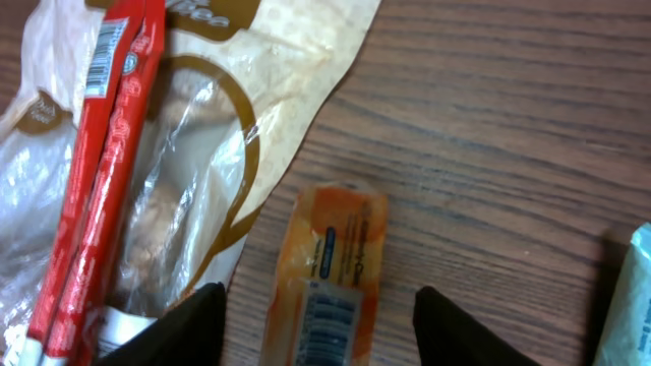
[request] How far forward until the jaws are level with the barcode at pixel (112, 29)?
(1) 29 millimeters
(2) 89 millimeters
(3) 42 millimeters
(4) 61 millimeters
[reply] (4)
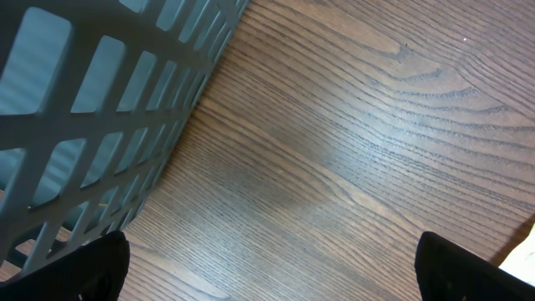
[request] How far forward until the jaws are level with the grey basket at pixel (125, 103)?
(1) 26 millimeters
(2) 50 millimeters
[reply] (2)
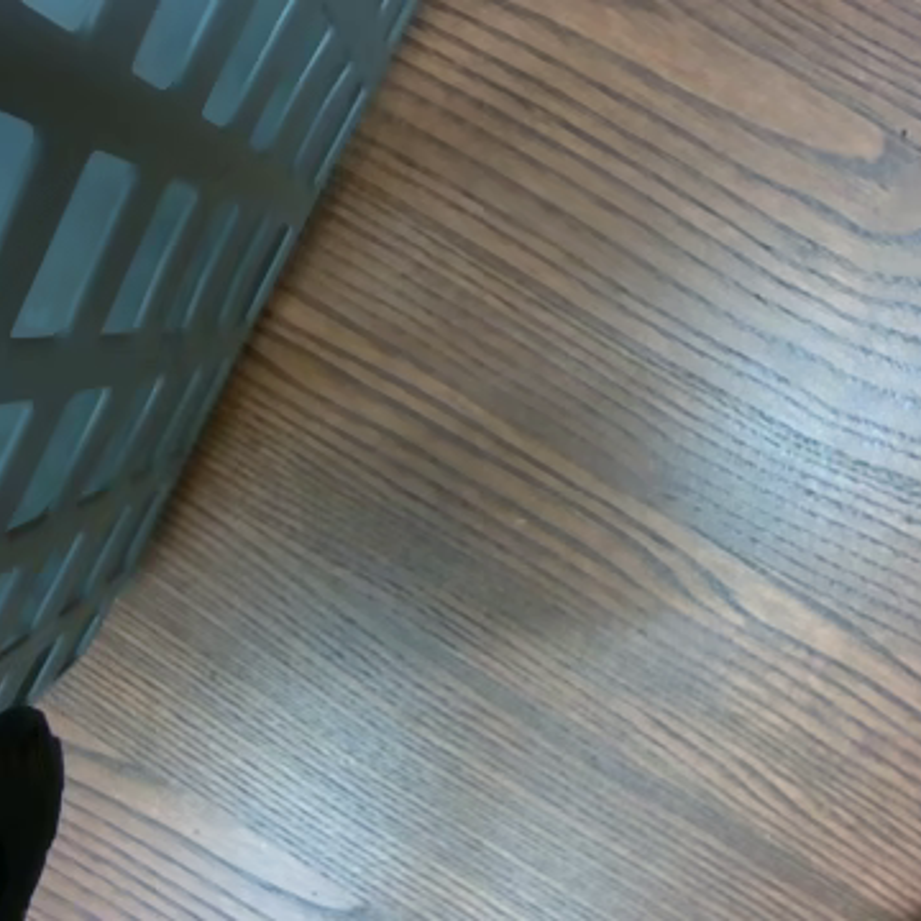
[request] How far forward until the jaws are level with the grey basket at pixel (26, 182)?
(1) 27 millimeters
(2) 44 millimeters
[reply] (1)
